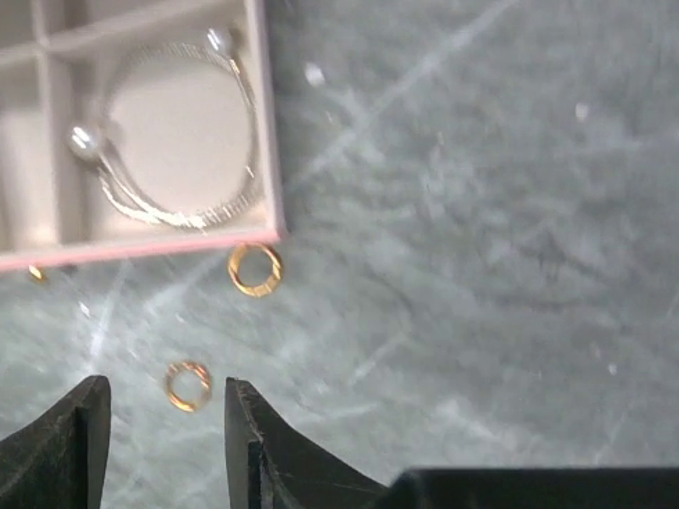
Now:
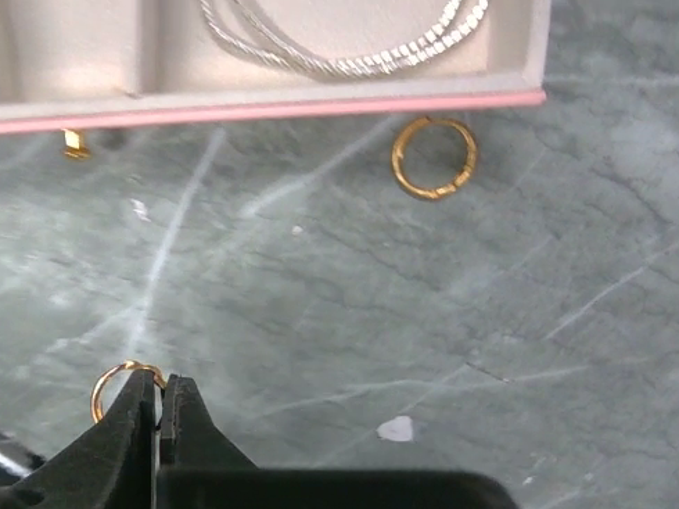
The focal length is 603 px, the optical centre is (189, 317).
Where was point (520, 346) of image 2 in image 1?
[331, 391]
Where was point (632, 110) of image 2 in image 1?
[374, 233]
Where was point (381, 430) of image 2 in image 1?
hidden
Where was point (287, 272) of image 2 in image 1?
[175, 346]
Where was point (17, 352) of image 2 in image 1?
[16, 403]
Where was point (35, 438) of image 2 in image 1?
hidden
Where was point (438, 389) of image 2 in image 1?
hidden
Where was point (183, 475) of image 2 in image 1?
on the gripper
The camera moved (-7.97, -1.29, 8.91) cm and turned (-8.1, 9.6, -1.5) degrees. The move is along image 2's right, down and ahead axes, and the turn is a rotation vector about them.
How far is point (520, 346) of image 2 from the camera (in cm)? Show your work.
Same point in image 1: (331, 391)
Lens distortion: small
Corrected for the turn = (331, 391) rotated by (8.1, -9.6, 1.5) degrees = (226, 307)
Shift in x = 226 - 520 = -294 px
Pixels from centre = 226 - 189 = 37 px
Depth = (focal length × move right - pixels from centre × move ahead) / shift = (603 × (-7.97) - 37 × 8.91) / (-294) = (-4805.91 - 329.67) / (-294) = -5135.58 / (-294) = 17.5 cm
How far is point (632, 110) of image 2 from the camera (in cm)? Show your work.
Same point in image 1: (374, 233)
Lens distortion: small
Corrected for the turn = (374, 233) rotated by (8.1, -9.6, 1.5) degrees = (275, 152)
Shift in x = 275 - 632 = -357 px
Pixels from centre = 275 - 189 = 86 px
Depth = (focal length × move right - pixels from centre × move ahead) / shift = (603 × (-7.97) - 86 × 8.91) / (-357) = (-4805.91 - 766.26) / (-357) = -5572.17 / (-357) = 15.6 cm
